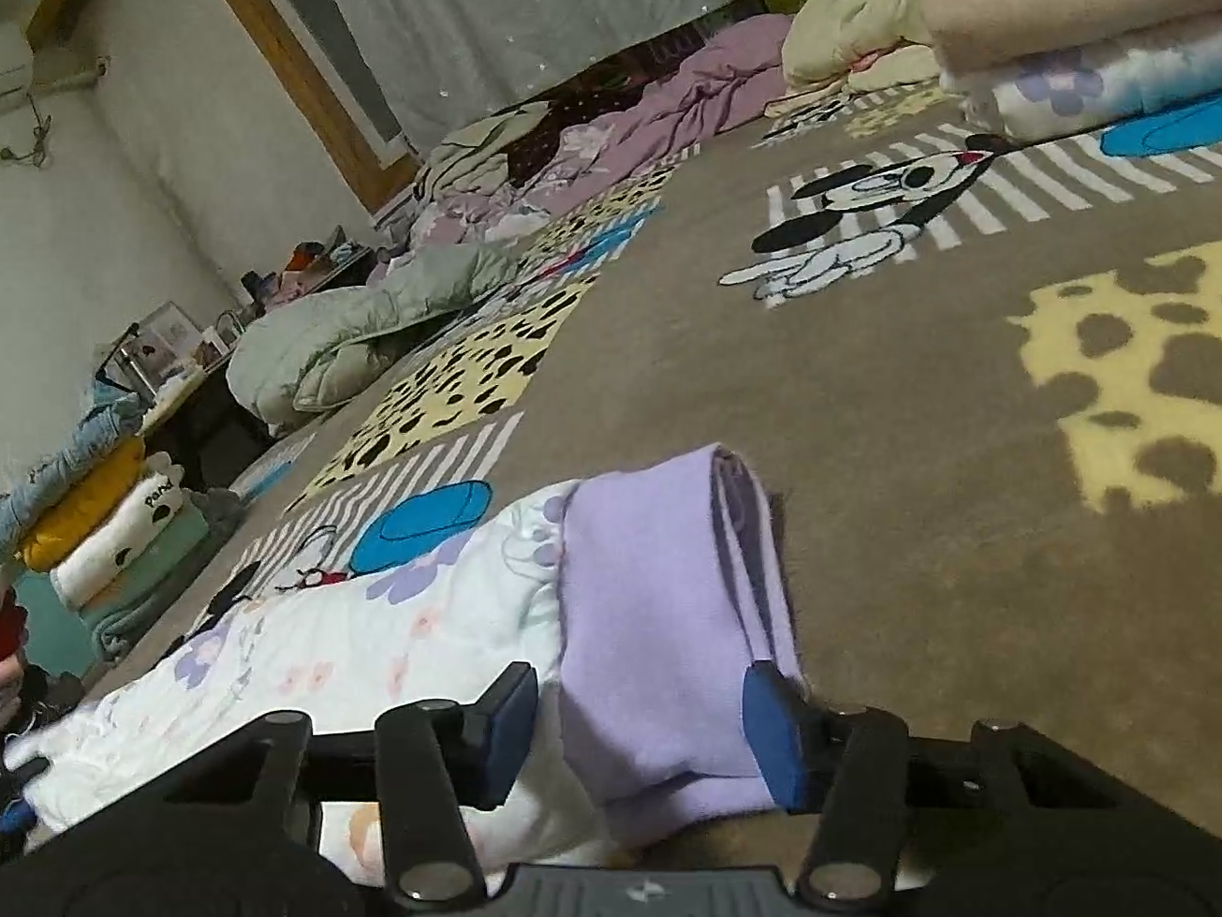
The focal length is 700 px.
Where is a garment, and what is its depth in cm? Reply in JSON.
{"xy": [672, 593], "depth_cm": 17.3}
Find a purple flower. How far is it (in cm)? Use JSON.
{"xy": [1057, 77], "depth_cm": 30.3}
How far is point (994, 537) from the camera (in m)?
0.156
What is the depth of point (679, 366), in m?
0.351
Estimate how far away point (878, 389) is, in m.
0.237
